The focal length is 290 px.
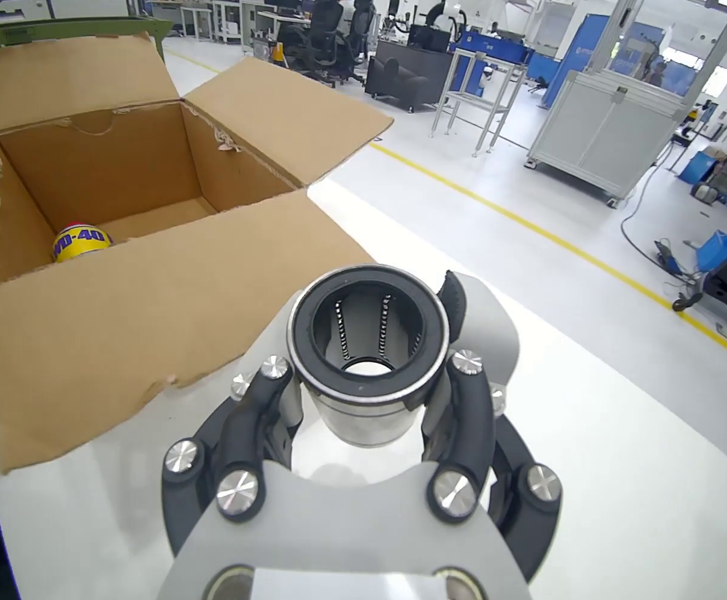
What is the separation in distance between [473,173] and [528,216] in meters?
0.711

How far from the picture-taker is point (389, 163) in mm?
2360

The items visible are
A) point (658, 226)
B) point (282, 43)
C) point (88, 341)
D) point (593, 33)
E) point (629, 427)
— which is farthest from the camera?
point (593, 33)

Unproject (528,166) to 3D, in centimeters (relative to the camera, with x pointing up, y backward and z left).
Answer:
(138.3, -292.3, -168.6)

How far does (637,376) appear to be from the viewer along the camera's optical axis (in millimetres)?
1204

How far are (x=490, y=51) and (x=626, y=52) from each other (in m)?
1.180

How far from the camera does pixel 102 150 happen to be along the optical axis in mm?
358

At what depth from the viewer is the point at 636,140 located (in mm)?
2234

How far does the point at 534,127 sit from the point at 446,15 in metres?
1.983

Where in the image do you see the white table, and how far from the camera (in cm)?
(585, 440), 31.4 cm

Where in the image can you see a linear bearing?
[370, 374]

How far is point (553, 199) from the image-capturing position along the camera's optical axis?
2.431 m

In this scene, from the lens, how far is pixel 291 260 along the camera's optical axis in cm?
20.9

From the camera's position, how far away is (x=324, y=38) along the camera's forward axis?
3.622 m

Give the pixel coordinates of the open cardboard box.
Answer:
[134,326]

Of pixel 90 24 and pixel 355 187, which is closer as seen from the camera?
pixel 90 24

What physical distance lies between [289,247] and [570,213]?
2.763 metres

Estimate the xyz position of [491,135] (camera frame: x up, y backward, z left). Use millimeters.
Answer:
(2028, -3473, -1554)

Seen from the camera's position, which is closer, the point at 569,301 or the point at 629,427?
the point at 629,427

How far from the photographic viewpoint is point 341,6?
11.364 ft
